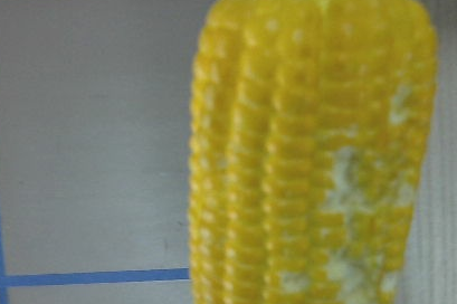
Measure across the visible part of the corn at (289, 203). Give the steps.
Actual size ≈ 4.7 cm
Edges: (190, 197), (413, 211)
Size in pixels = sqrt((413 - 190)^2 + (211 - 197)^2) = 223 px
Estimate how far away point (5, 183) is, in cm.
44.4
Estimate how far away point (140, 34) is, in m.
0.42
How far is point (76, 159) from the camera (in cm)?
44.1
